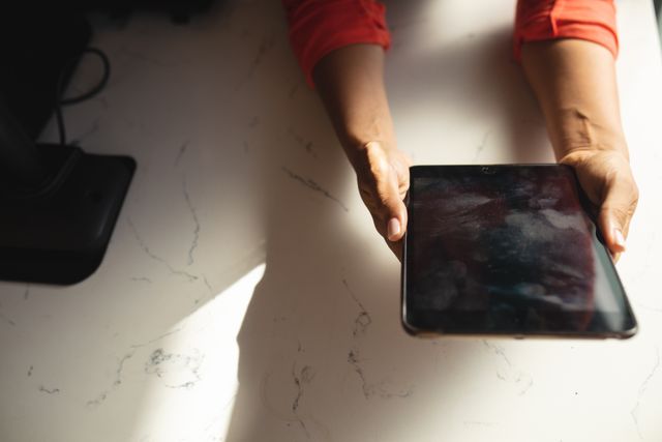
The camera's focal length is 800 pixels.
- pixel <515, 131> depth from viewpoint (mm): 669
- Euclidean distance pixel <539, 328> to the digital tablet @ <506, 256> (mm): 57
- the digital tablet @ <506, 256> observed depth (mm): 523
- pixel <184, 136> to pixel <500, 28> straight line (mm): 309
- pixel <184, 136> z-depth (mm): 721
